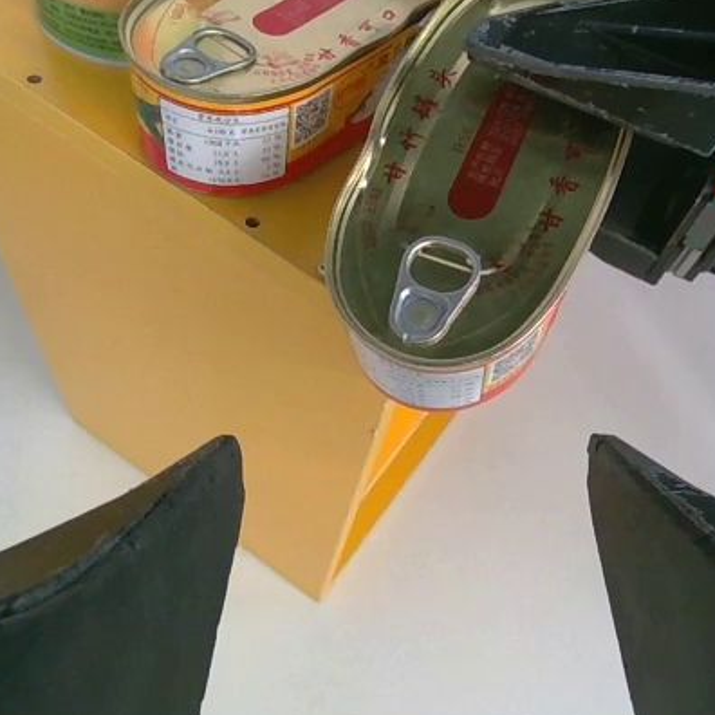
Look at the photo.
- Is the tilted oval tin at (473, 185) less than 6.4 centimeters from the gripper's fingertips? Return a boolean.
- False
